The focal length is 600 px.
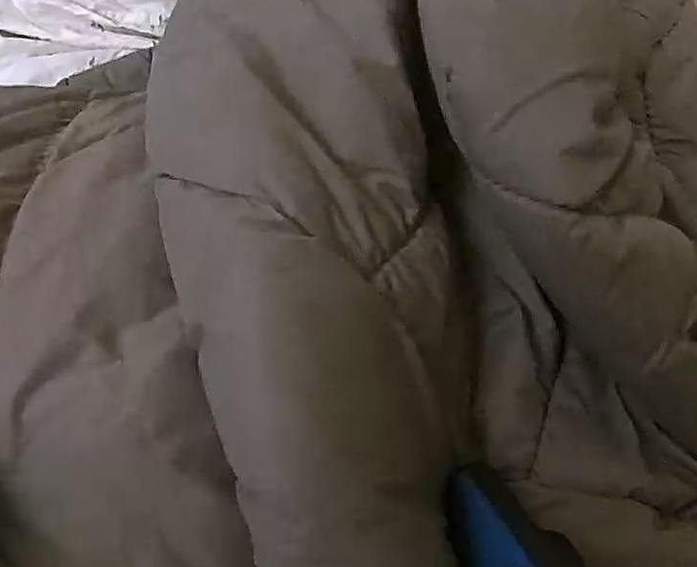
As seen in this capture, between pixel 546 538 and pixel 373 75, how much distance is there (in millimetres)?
89

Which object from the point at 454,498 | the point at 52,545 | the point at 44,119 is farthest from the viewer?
the point at 44,119

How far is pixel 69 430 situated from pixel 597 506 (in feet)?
0.334

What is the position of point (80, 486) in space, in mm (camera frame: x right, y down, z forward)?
(-42, 33, 84)

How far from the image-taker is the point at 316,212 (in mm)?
102

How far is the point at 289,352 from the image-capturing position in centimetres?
9.0

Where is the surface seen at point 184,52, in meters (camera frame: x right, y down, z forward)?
(-0.036, -0.054, 0.128)

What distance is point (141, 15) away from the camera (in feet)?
1.034

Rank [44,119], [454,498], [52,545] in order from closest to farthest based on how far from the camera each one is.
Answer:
[52,545] → [454,498] → [44,119]

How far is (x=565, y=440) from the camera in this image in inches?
4.50

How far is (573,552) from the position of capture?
84mm

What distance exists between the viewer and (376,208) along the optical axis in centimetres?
10.6

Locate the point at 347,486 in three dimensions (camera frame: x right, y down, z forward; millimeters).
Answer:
(1, 30, 84)

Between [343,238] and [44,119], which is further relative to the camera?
[44,119]

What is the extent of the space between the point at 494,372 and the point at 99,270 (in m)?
0.081

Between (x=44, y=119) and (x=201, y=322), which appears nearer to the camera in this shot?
(x=201, y=322)

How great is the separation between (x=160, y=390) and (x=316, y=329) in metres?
0.028

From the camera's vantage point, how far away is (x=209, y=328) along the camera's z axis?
0.096 meters

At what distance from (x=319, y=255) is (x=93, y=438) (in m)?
0.048

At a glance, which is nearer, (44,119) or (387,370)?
(387,370)

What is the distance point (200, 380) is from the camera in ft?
0.317

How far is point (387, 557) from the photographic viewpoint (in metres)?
0.084

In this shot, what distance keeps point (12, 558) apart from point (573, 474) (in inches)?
4.26
